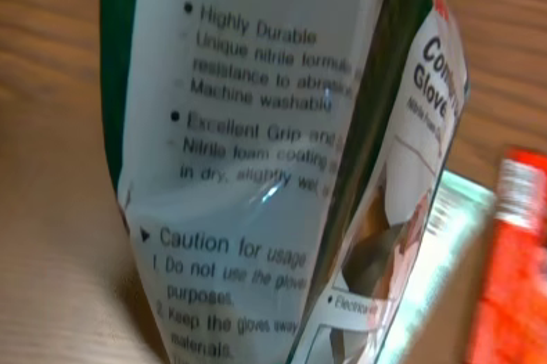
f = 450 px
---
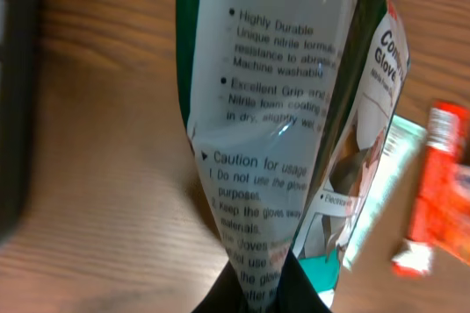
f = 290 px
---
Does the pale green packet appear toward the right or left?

Right.

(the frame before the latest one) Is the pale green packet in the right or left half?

Right.

